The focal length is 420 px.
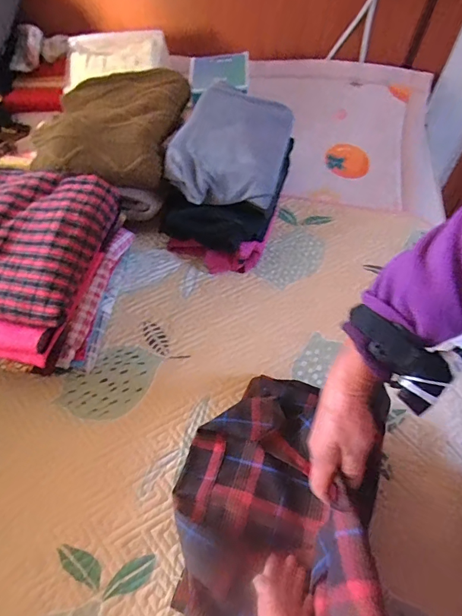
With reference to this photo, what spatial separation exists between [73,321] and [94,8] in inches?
39.48

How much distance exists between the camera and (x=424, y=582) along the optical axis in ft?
1.559

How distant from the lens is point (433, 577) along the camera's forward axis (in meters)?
0.479

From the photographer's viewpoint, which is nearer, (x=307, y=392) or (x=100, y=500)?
(x=100, y=500)

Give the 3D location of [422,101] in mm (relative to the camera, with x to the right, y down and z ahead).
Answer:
(470, -504, 1034)

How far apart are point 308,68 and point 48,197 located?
0.770 m

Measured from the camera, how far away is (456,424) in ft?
1.936

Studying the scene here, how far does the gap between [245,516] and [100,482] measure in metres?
0.192

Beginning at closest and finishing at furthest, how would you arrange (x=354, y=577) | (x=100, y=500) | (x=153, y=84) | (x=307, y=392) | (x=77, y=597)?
(x=354, y=577) → (x=77, y=597) → (x=100, y=500) → (x=307, y=392) → (x=153, y=84)

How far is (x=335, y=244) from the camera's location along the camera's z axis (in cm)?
79.3

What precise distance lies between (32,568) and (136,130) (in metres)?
0.634

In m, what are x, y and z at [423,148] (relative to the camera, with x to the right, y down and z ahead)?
(0.519, -0.429, 1.132)

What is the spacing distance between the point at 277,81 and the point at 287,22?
0.577 feet

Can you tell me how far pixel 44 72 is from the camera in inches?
44.49

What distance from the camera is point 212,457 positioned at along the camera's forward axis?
545mm

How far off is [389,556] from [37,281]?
54.5cm

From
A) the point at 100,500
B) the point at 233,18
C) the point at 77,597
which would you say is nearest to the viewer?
the point at 77,597

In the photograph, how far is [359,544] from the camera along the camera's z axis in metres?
0.368

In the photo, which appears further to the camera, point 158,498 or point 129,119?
point 129,119

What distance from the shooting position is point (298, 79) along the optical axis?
3.471 feet

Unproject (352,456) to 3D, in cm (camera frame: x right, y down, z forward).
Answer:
(11.5, 14.0, 39.0)

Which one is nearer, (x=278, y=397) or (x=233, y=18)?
(x=278, y=397)

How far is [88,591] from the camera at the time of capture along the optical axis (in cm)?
46.0
